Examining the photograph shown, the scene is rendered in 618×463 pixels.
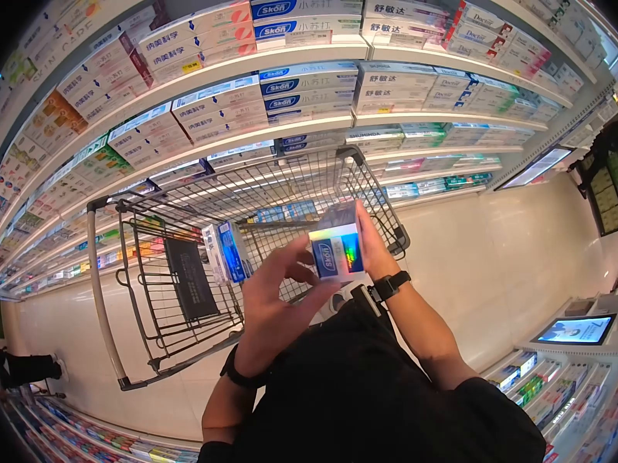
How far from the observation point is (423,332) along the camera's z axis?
33.6cm

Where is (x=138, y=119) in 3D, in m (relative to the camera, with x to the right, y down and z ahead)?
(-0.430, -0.284, 0.435)

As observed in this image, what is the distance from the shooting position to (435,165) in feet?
3.403

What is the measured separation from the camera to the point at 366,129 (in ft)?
2.586

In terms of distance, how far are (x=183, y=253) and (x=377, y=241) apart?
599 millimetres

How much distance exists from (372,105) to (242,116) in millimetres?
356

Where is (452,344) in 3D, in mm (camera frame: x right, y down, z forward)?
(235, 186, 307)

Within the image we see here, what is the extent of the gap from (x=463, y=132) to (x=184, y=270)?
115.0cm

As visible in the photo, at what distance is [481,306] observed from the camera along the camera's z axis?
4.128 feet

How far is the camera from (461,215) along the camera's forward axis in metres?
1.463

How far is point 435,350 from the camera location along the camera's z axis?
0.311 meters

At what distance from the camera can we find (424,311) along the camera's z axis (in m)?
0.350

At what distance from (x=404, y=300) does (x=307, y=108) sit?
514mm

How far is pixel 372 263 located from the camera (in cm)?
40.6

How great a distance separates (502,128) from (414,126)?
1.577 feet

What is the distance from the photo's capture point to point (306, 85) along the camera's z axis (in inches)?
19.25

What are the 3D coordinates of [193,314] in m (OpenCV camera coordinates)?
(-0.338, 0.238, 0.604)
